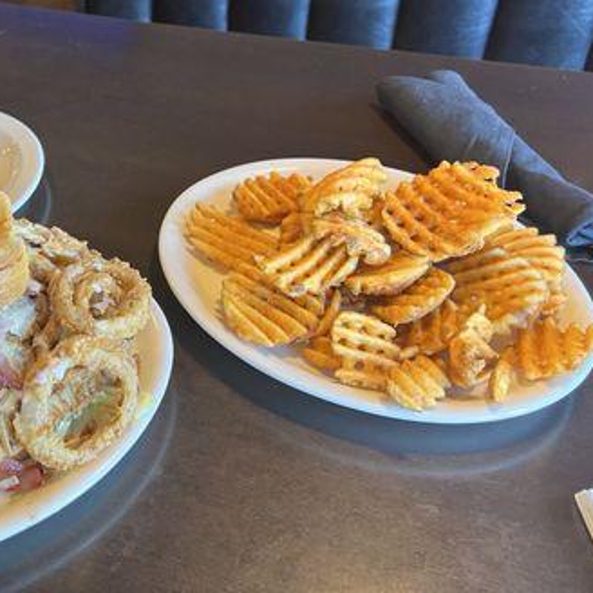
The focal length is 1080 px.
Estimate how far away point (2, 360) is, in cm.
53.5
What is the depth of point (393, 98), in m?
0.80
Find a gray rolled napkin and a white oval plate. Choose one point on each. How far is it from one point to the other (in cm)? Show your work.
Gray rolled napkin: pixel (505, 150), depth ≈ 72.6 cm
White oval plate: pixel (290, 362), depth ≈ 58.3 cm
Difference across the image ≈ 20.5 cm
Depth difference = 72.6 - 58.3 = 14.3 cm
Distance = √(difference across the image² + depth difference²) = √(20.5² + 14.3²) = 25.0 cm
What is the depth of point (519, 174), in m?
0.71
